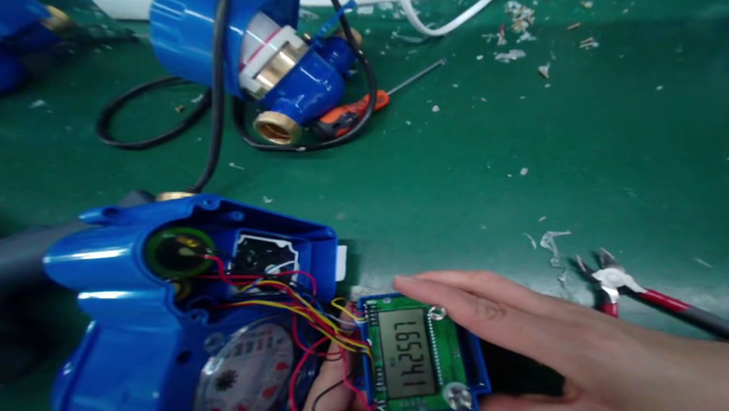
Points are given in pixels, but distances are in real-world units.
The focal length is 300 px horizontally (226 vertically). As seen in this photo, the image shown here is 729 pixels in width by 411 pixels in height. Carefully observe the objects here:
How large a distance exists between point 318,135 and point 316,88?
4.6cm

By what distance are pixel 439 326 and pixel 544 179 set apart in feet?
0.58

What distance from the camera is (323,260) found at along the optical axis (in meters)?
0.19

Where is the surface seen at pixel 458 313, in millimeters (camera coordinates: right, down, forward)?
(39, 59, 112)

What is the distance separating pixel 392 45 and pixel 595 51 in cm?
21.3

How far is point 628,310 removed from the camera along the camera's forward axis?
0.16 meters

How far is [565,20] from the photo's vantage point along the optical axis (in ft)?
1.09

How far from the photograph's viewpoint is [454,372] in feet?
0.40

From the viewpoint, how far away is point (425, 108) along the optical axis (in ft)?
0.95

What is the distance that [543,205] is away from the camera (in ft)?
0.69

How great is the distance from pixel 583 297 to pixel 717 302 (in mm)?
81

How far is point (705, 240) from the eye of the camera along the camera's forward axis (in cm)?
17.4

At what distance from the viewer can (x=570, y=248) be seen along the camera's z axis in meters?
0.19

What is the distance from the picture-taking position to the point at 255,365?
0.14 m

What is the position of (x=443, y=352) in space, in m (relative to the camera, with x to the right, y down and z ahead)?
(0.037, 0.092, 0.127)

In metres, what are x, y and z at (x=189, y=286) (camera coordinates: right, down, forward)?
(-0.074, 0.047, 0.136)
